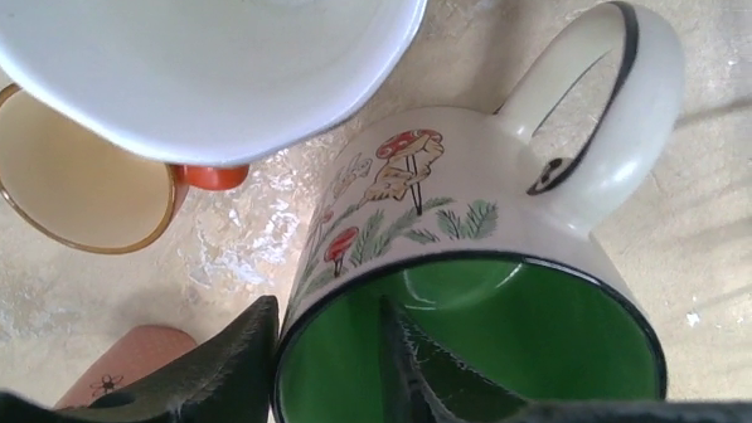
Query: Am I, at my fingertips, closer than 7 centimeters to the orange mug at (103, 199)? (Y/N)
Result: N
